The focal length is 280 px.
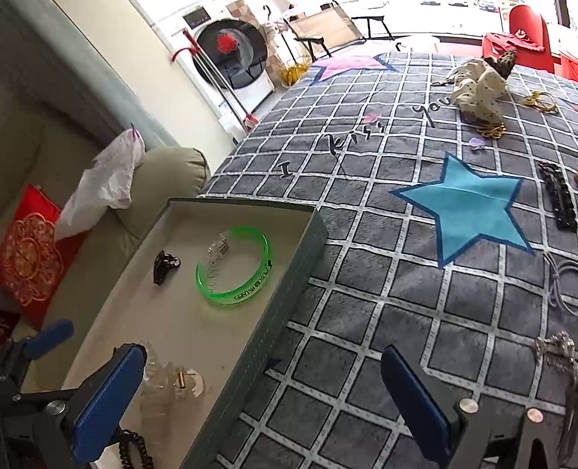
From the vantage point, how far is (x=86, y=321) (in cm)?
48.7

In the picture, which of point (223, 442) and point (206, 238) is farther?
point (206, 238)

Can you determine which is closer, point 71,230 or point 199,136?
point 71,230

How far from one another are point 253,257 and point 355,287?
0.322ft

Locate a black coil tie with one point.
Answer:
[137,462]

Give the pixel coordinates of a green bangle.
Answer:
(234, 270)

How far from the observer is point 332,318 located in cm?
19.6

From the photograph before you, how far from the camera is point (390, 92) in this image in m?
0.359

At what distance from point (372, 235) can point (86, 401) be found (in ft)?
0.718

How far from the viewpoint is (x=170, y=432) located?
175mm

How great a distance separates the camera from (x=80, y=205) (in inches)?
23.91

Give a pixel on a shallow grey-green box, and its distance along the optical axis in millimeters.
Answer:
(269, 329), 188 millimeters

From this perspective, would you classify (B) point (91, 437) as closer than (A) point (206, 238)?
Yes

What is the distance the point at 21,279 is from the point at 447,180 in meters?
1.107

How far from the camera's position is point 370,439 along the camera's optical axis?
0.134 meters

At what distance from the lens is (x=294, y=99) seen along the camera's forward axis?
1.468ft

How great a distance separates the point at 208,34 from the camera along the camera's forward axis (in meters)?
1.290

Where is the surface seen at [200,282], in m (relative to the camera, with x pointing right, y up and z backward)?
(-0.081, -0.043, -0.245)

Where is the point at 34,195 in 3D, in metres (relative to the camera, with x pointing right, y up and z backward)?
(-0.906, 0.177, -0.705)

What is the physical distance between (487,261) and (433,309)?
59 mm
